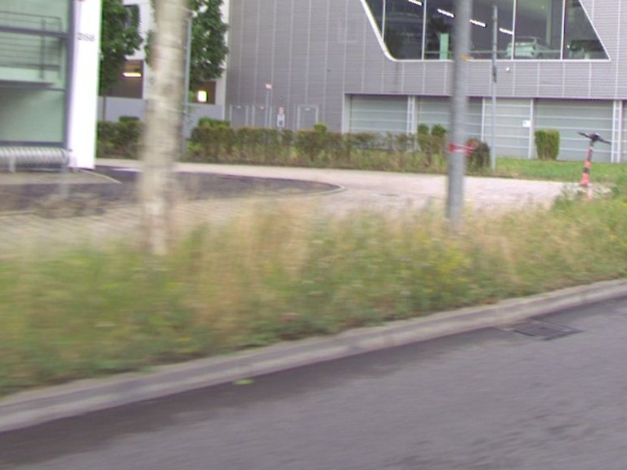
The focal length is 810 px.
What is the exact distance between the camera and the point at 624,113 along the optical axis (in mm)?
36220

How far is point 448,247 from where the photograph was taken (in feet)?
24.7

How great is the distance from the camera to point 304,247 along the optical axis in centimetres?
665

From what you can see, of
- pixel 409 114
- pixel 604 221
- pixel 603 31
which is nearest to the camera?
pixel 604 221

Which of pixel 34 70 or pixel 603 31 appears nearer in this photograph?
pixel 34 70

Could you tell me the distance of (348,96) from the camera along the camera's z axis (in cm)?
4474

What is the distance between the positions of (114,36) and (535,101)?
1991cm

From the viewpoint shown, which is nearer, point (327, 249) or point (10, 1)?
point (327, 249)

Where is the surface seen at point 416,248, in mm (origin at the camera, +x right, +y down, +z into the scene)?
(887, 102, 6943)

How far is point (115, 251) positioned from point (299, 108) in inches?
1599

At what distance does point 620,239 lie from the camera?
354 inches

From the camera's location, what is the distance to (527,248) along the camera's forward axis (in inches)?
321

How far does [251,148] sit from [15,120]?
6.82 meters

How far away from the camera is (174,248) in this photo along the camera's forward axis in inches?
236

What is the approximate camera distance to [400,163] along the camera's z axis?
70.1ft

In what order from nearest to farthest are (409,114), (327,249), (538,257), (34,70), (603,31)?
(327,249)
(538,257)
(34,70)
(603,31)
(409,114)

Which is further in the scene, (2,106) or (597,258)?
(2,106)

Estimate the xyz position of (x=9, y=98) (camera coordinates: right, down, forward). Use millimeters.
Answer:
(-6988, -3054, 18909)

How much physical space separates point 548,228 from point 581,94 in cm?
2981

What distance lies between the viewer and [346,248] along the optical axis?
24.3 ft

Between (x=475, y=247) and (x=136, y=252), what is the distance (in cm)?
331

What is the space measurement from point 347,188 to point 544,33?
5460 cm

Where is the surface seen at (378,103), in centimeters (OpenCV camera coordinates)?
(364, -695, 4411)
